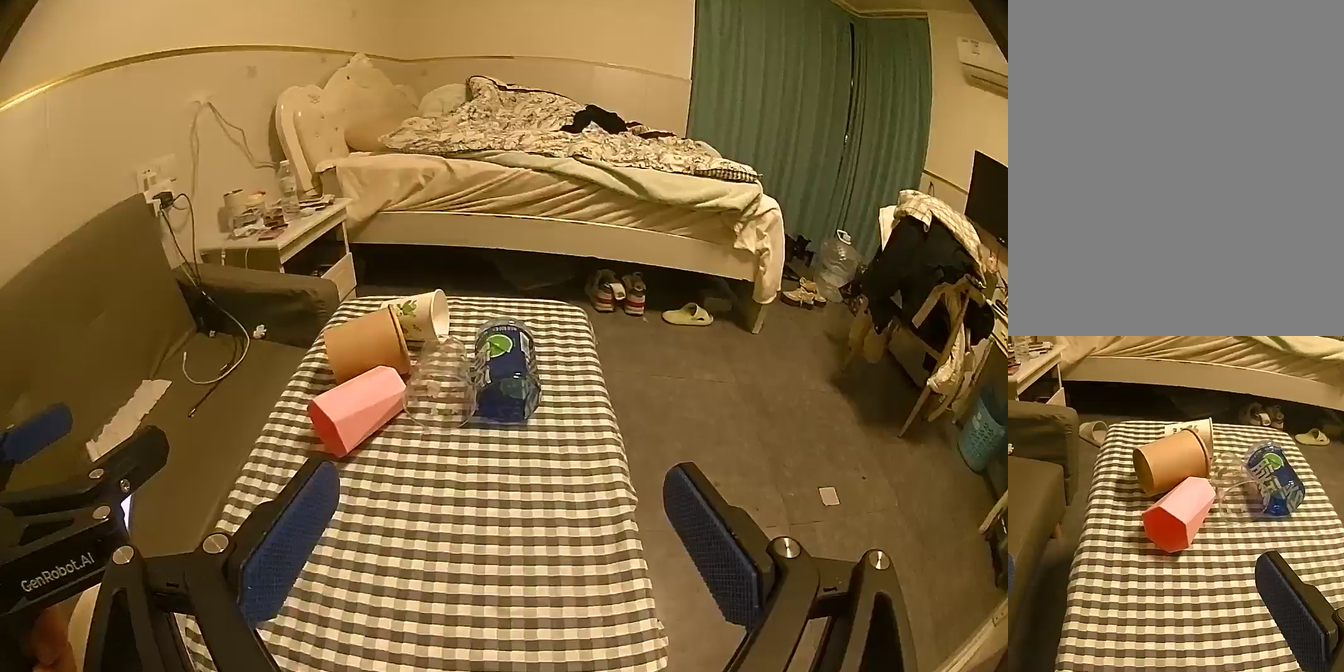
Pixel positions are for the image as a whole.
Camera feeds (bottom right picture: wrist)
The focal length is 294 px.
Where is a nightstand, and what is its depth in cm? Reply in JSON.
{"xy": [1037, 368], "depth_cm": 110.5}
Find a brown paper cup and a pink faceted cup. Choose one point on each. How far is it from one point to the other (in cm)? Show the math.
Brown paper cup: at (1171, 463), depth: about 39.9 cm
Pink faceted cup: at (1179, 513), depth: about 32.8 cm
Gap across the image: about 5.8 cm
Depth gap = 39.9 - 32.8 = 7.1 cm
Distance = sqrt(gap across the image^2 + depth gap^2) = sqrt(5.8^2 + 7.1^2) = 9.2 cm
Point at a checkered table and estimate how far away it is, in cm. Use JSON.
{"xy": [1193, 620], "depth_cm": 28.3}
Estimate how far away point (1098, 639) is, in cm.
26.5
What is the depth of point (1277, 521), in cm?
39.4
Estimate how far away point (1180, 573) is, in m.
0.333
